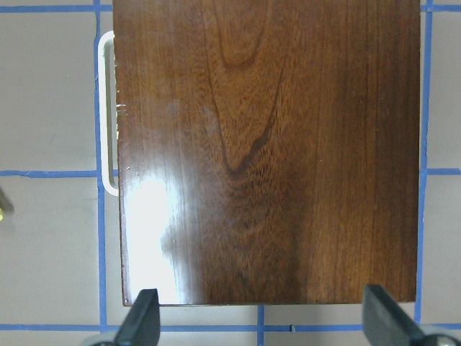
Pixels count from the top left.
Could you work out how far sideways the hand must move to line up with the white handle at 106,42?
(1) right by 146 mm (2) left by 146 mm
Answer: (2) left by 146 mm
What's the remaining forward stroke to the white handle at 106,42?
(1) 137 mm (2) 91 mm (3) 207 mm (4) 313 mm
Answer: (3) 207 mm
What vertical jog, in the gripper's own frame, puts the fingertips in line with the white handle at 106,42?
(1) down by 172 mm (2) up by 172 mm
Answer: (2) up by 172 mm
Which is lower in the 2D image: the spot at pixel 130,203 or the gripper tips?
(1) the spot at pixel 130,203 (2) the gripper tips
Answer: (2) the gripper tips
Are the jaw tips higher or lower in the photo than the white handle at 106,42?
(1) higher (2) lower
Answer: (2) lower
